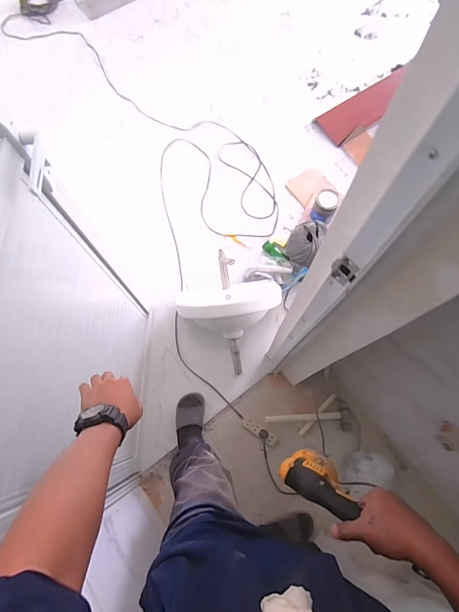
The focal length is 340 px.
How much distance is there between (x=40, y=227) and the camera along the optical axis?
24.40 inches

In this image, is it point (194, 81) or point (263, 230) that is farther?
point (194, 81)

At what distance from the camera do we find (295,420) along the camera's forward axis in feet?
4.235

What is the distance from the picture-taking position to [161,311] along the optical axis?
1.418m

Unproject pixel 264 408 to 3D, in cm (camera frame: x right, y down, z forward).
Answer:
(13.8, 40.3, 132.4)

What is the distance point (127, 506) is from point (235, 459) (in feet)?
1.335

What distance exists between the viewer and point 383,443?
131.1 cm

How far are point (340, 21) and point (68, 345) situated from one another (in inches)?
90.96

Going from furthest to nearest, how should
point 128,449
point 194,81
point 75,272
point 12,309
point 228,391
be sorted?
point 194,81, point 228,391, point 128,449, point 75,272, point 12,309

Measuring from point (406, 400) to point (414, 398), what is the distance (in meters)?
0.057

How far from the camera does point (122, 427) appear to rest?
490 millimetres

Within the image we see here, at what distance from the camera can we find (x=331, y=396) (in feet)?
4.352

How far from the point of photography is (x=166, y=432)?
129.0 cm

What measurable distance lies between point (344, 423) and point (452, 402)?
518 millimetres

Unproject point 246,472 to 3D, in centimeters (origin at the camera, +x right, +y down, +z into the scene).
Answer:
(6.3, 61.4, 123.7)

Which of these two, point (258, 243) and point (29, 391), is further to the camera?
point (258, 243)

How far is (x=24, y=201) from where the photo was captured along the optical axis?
1.873 ft

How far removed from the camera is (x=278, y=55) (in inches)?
74.89

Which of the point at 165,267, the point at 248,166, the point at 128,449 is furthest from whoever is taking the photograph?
the point at 248,166

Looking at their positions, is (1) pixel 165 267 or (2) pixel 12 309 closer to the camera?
(2) pixel 12 309

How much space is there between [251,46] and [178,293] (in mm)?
1567

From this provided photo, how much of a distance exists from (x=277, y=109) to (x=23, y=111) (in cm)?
128.0

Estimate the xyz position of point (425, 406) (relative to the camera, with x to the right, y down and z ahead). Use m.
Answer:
(0.541, 0.278, 0.930)
